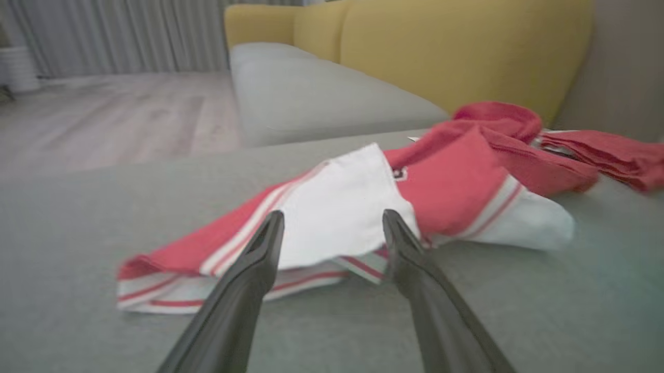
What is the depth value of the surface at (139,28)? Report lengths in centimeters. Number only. 261.4
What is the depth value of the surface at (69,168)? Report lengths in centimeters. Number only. 102.0
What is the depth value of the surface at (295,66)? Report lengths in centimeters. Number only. 109.0
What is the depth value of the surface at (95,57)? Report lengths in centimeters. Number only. 260.4
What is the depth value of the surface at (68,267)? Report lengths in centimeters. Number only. 17.6
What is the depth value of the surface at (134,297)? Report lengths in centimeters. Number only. 15.3
